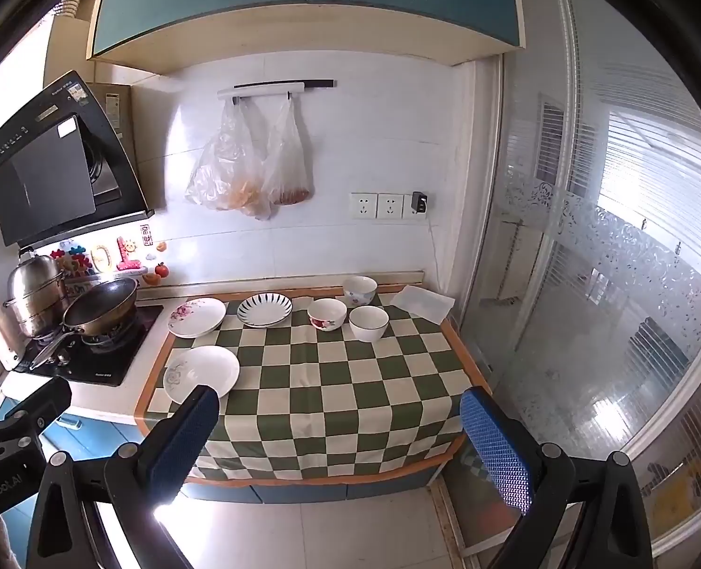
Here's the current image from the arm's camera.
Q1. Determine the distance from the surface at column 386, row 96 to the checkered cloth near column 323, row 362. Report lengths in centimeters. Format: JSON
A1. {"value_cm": 79.6}

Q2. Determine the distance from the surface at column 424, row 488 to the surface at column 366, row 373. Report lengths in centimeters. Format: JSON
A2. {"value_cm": 83.8}

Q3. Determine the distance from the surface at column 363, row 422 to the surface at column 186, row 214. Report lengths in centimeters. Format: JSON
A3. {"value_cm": 82.4}

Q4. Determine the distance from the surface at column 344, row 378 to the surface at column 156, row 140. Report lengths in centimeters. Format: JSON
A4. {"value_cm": 91.4}

